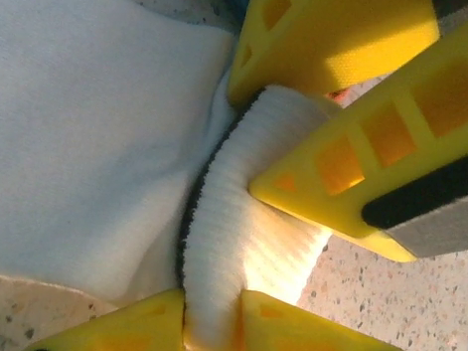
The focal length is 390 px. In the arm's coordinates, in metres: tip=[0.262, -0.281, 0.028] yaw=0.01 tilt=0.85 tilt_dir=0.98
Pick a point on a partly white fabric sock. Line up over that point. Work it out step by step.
Partly white fabric sock: pixel (242, 246)
Where the gripper would land: (211, 313)
Gap right in the picture ≈ 0.004 m
Gap up in the picture ≈ 0.017 m
Picture right, in the arm's axes = (cos(yaw), sin(yaw)) = (cos(0.01), sin(0.01)) = (1.000, 0.010)
Picture up, in the arm's axes = (-sin(yaw), cos(yaw)) = (-0.010, 1.000)
Move = gap right * picture right + gap up * picture up = 0.004 * (1.000, 0.010) + 0.017 * (-0.010, 1.000) = (0.004, 0.017) m
Target = tip + move = (0.262, -0.281) + (0.004, 0.017) = (0.266, -0.264) m
Distance to move = sqrt(0.004^2 + 0.017^2) = 0.017 m
Lined up to begin with (within 0.02 m)? 0.017 < 0.02, so yes
